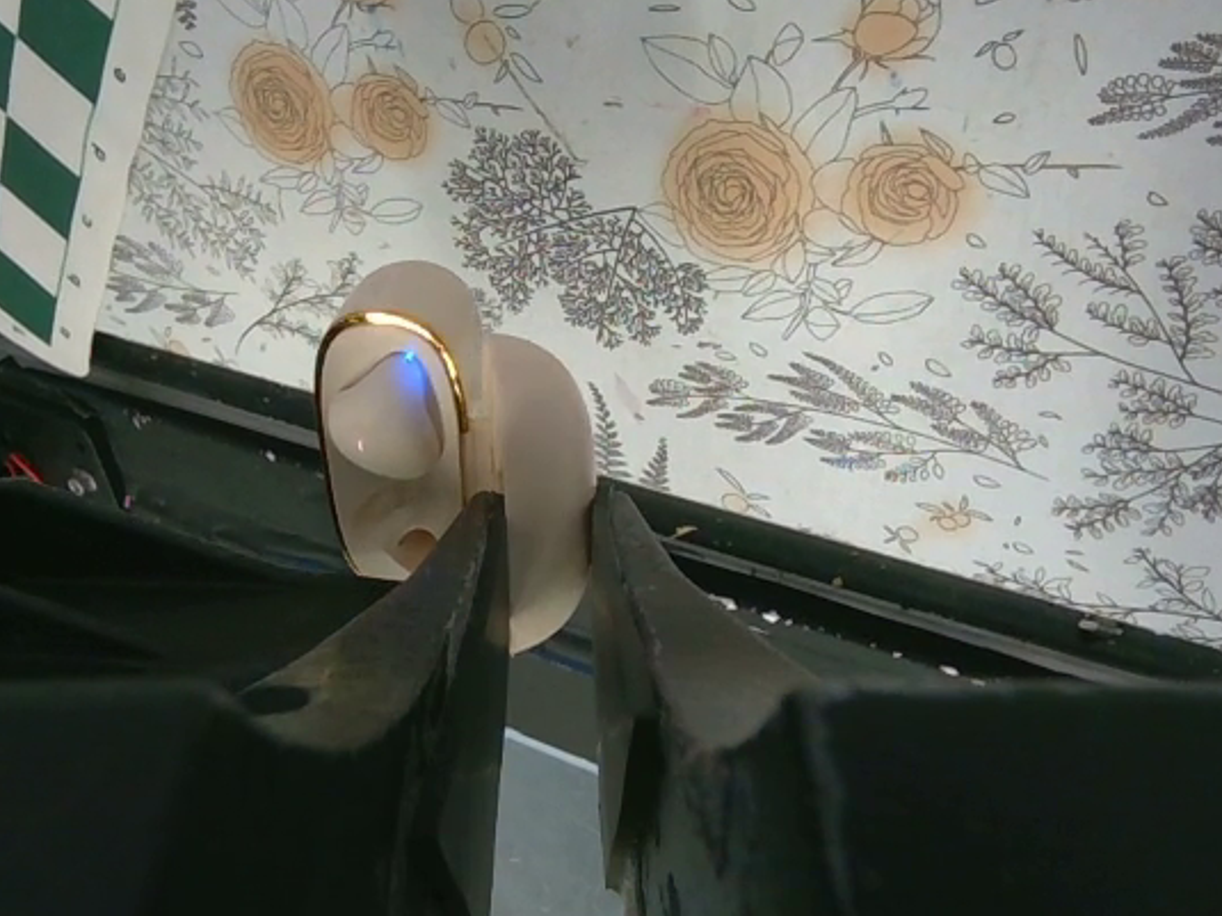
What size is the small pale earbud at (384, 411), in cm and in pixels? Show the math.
True size ~ 1.7 cm
Endpoints: (358, 376), (428, 470)
Size in the image = sqrt((428 - 358)**2 + (470 - 376)**2) = 117 px
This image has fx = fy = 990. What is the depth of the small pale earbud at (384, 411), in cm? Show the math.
Depth = focal length * true size / size in the image = 990 * 1.7 / 117 = 14.4 cm
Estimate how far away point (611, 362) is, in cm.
30.3
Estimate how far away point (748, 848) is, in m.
0.043
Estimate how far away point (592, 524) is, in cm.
13.7
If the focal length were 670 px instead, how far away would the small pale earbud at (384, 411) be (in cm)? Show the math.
Depth = focal length * true size / size in the image = 670 * 1.7 / 117 = 9.7 cm
